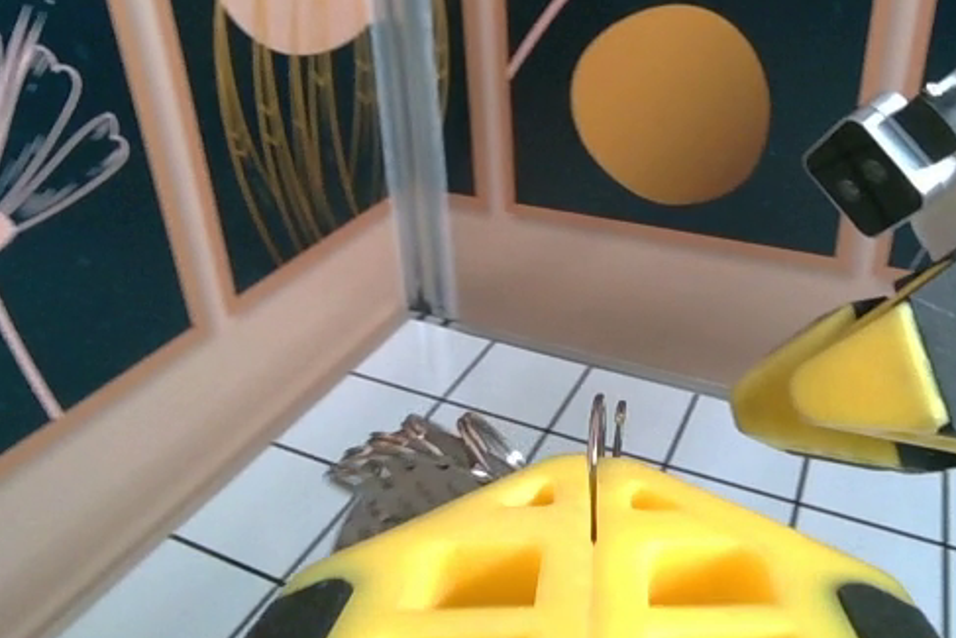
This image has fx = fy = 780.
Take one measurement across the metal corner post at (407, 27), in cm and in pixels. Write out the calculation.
Physical size ≈ 5.6 cm
Endpoints: (371, 30), (432, 25)
Size in pixels = √((432 − 371)² + (30 − 25)²) = 61 px
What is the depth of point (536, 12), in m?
0.68
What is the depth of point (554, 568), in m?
0.07
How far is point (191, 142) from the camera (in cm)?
54.4
